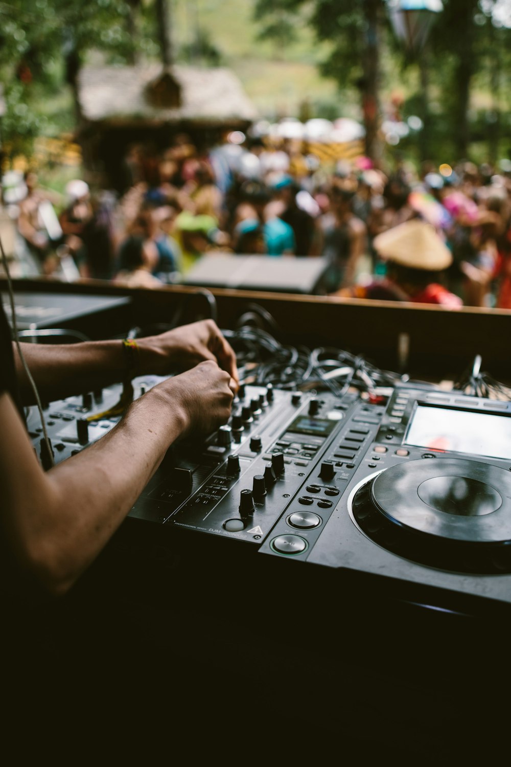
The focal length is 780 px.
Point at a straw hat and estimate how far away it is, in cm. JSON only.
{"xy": [414, 246], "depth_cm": 379.3}
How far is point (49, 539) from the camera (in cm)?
157.9
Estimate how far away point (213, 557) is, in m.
1.762
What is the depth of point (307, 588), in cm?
170.7
